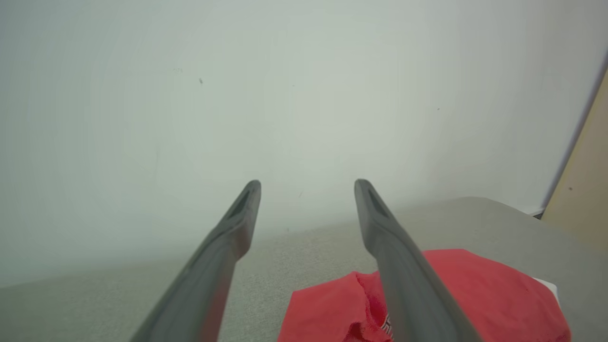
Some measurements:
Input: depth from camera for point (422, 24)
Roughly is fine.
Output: Depth: 50 cm.
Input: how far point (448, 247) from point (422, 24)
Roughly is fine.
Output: It's about 48 cm.
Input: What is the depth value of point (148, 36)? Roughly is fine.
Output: Depth: 35 cm.
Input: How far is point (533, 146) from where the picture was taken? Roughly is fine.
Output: Depth: 80 cm.
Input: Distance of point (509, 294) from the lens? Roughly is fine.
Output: Somewhere near 23 cm.
